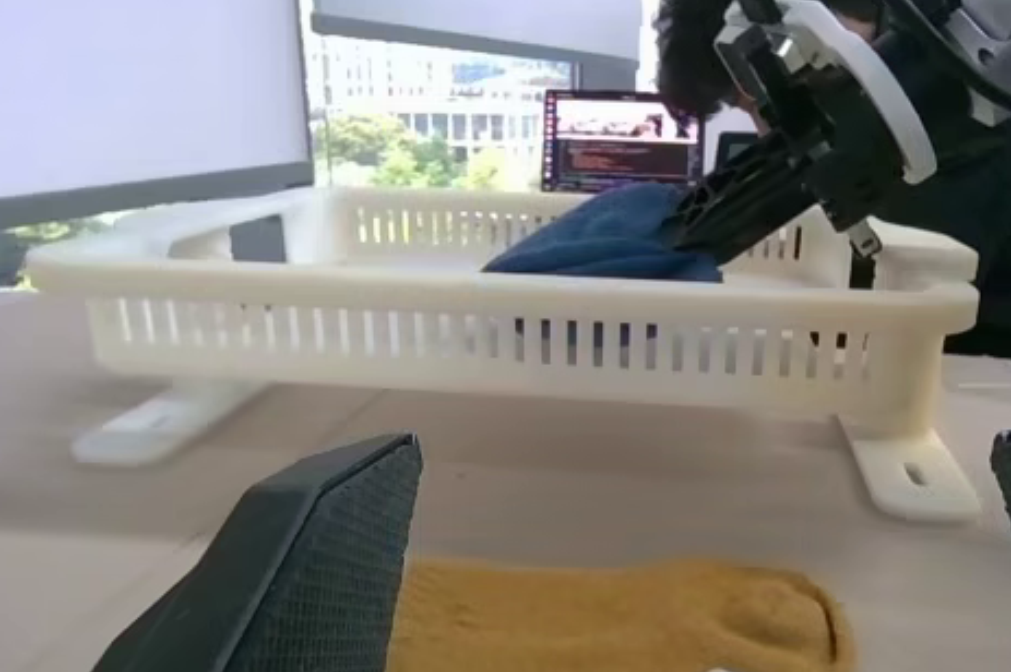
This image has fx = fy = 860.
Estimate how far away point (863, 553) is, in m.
0.322
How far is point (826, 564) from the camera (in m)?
0.313
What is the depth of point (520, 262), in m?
0.352
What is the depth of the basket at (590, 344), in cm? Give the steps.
Physical size ~ 31.6 cm
Edge pixels: (87, 309), (936, 368)
Size in pixels = sqrt((936 - 87)**2 + (368 - 309)**2) = 851 px
Distance from the camera = focal length * physical size / size in pixels = 860 * 31.6 / 851 = 31.9 cm
